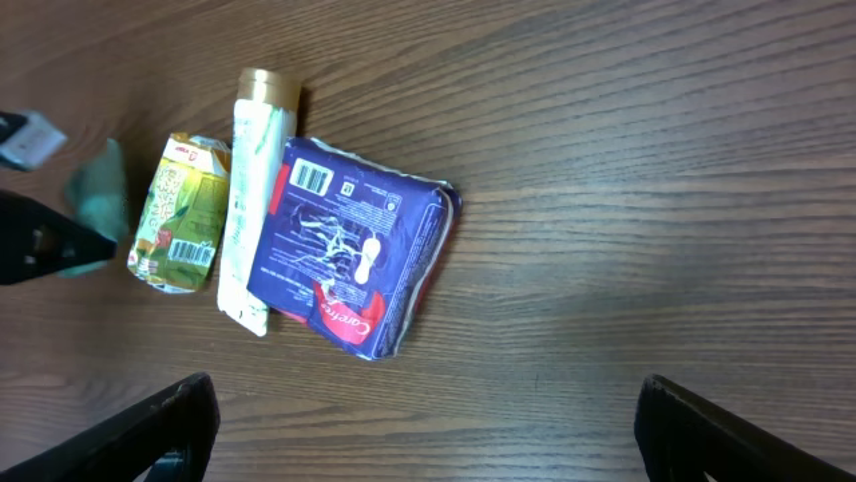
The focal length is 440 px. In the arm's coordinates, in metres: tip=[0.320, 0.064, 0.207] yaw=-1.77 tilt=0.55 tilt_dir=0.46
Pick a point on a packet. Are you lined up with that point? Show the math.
Packet: pixel (170, 256)
Spot straight below the gripper: (537, 290)
Offset right in the image: about -0.300 m
Offset up in the image: about 0.019 m
Image right, in the arm's axes = (cos(yaw), sin(yaw)) = (cos(-1.77), sin(-1.77)) = (-0.198, -0.980)
Image up, in the arm's axes = (-sin(yaw), cos(yaw)) = (0.980, -0.198)
Move = offset right * image right + offset up * image up = -0.300 * (-0.198, -0.980) + 0.019 * (0.980, -0.198) = (0.078, 0.290) m
Goal = tip + move = (0.320, 0.064) + (0.078, 0.290) = (0.398, 0.354) m
Distance to move = sqrt(0.078^2 + 0.290^2) = 0.300 m
Lined up (within 0.02 m)? 0.300 >= 0.02, so no
